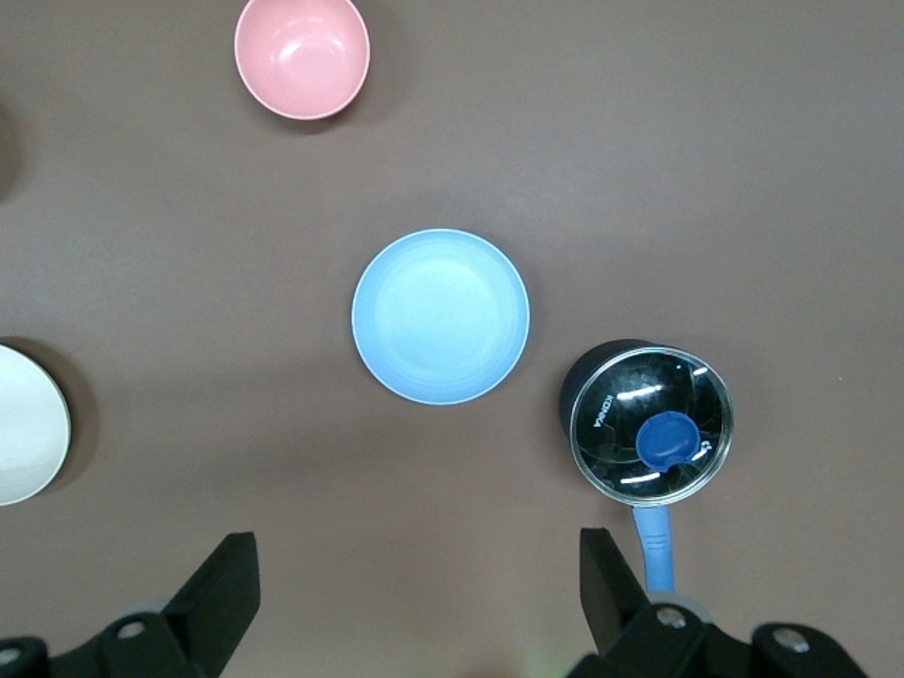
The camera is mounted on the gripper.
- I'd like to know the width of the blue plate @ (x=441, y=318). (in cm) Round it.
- 20cm
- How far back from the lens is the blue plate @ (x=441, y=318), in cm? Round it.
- 63cm
